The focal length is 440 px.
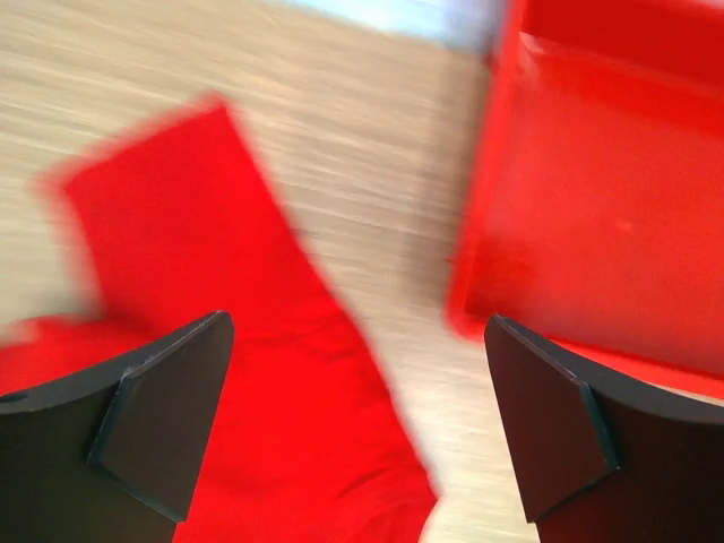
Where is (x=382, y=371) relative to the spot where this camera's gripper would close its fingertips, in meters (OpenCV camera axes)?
(0.018, 0.064, 0.211)

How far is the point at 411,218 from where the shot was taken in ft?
1.215

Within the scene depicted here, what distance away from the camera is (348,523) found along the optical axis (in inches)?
13.69

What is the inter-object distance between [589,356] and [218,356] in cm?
29.1

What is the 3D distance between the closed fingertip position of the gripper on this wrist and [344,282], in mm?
214

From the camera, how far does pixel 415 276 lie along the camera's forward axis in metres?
0.368

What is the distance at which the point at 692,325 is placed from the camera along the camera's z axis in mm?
380

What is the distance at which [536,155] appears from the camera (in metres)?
0.377

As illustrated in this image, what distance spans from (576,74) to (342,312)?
11.46 inches

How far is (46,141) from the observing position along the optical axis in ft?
1.146

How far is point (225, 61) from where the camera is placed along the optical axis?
365 mm

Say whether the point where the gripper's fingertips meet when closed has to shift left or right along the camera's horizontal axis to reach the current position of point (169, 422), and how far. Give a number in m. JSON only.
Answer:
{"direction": "left", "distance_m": 0.043}

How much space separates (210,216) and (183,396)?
0.266m

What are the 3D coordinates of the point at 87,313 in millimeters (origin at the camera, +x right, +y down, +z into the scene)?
(-217, 34, 345)

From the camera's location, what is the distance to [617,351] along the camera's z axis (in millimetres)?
371

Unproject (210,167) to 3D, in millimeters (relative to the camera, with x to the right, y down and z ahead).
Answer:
(-123, -83, 357)

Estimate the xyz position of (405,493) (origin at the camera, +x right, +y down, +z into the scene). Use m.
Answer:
(0.033, 0.178, 0.352)

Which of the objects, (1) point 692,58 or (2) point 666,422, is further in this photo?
(1) point 692,58

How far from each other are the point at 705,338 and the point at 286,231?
371 mm

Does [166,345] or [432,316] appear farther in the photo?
[432,316]

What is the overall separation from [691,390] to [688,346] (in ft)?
0.277

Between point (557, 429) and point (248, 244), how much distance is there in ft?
0.980

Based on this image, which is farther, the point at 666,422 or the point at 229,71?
the point at 229,71

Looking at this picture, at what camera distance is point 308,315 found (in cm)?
35.7

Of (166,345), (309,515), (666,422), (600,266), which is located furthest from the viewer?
(600,266)

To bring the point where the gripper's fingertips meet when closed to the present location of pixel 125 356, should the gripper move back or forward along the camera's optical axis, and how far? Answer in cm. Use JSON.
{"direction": "back", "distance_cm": 4.9}

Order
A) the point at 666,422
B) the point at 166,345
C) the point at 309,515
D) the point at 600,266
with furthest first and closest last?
the point at 600,266 → the point at 309,515 → the point at 166,345 → the point at 666,422
